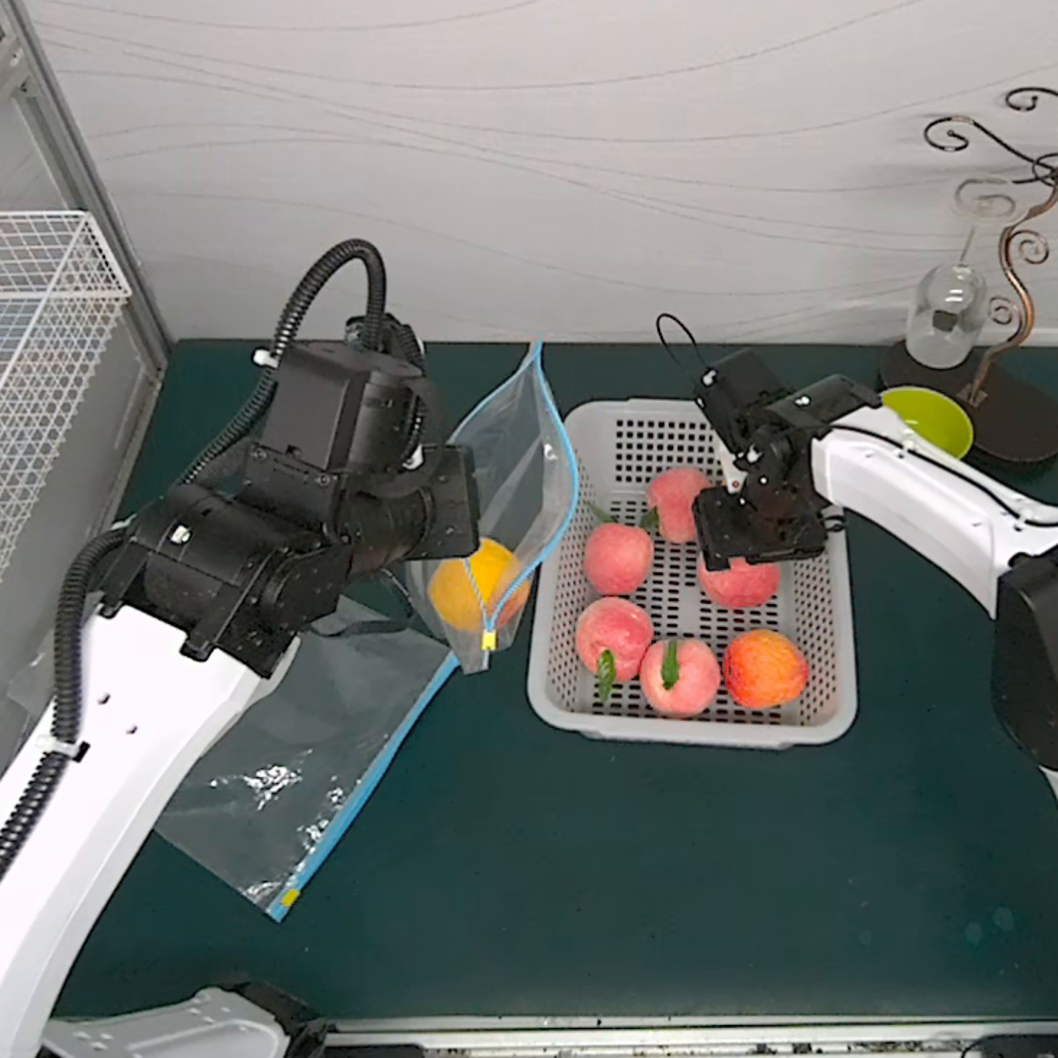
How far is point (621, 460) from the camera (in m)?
1.08
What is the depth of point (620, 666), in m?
0.92
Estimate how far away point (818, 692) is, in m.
0.91
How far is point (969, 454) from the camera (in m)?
1.08
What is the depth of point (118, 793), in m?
0.41
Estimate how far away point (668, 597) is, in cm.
101.6
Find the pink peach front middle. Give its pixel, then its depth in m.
(682, 676), 0.891 m
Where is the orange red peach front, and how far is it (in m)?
(764, 669), 0.903 m
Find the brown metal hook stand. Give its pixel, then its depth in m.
(1009, 411), 1.149 m
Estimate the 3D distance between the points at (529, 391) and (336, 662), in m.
0.36
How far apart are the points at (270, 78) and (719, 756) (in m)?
0.76
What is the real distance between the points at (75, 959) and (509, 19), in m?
0.80
